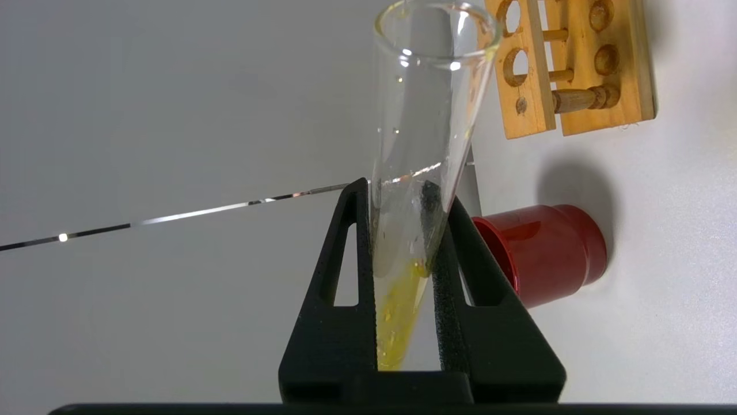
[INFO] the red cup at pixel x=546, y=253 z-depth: 27.0 cm
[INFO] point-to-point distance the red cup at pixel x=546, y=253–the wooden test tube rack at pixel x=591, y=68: 13.4 cm
